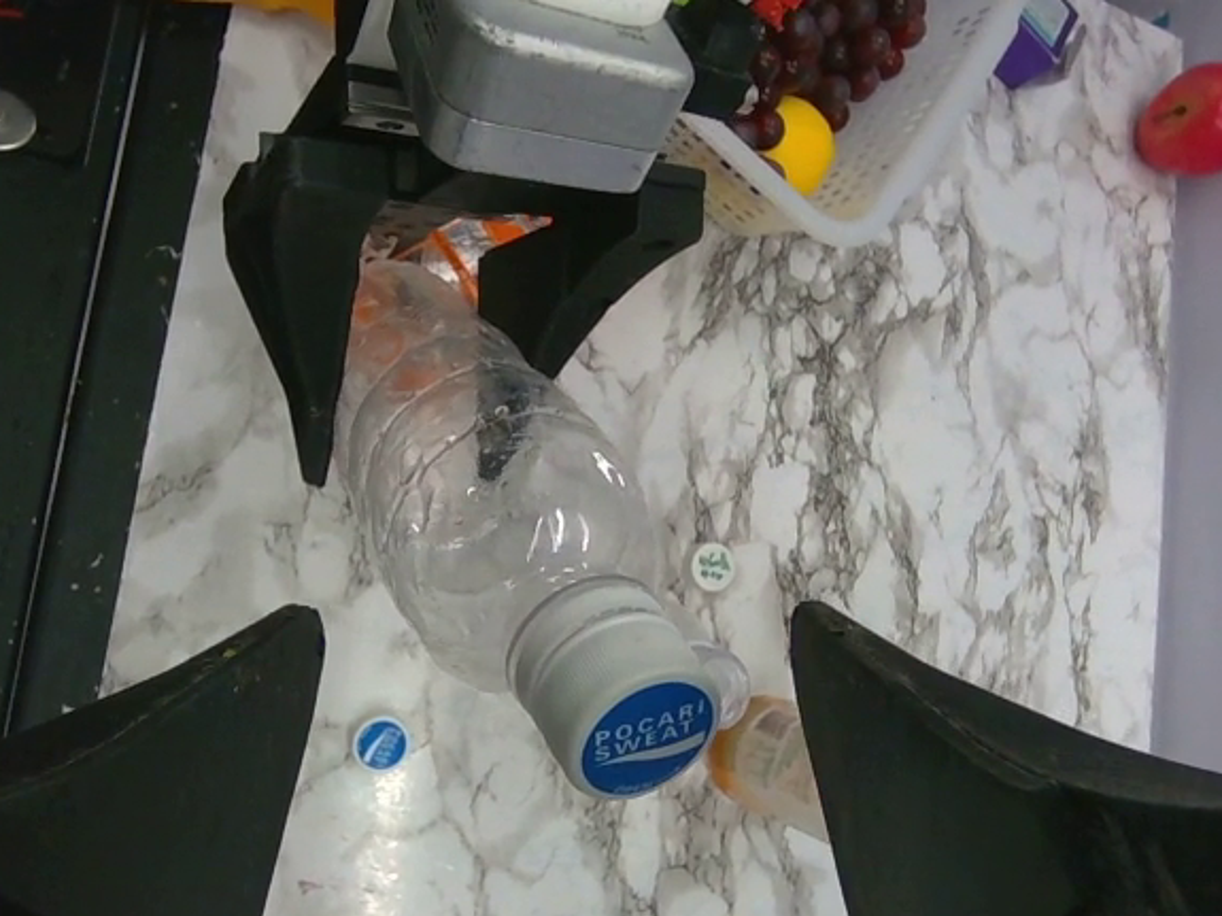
What's the minimum gripper opening that fits around the blue bottle cap at (379, 742)? (in cm) A rough figure will do.
3 cm

What's the depth of the orange-liquid bottle at (757, 759) in this frame? (in cm) A rough figure will do.
44 cm

Tell me the distance between the camera and the blue bottle cap at (379, 742). (in cm) A rough figure will do.
42 cm

